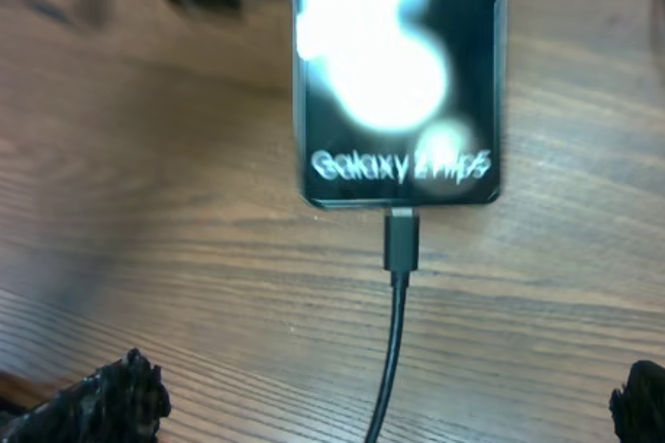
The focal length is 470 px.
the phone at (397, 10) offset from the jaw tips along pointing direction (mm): 99
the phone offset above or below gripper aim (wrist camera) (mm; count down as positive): -67
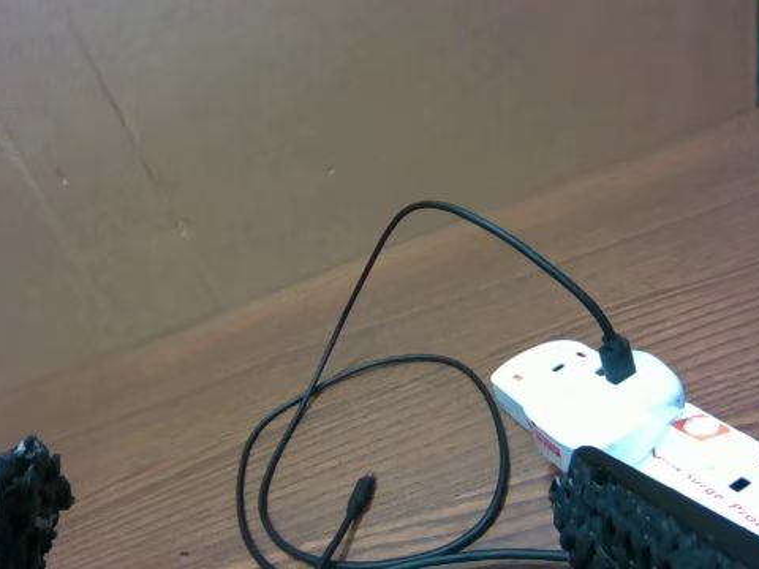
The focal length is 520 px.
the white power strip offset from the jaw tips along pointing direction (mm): 105
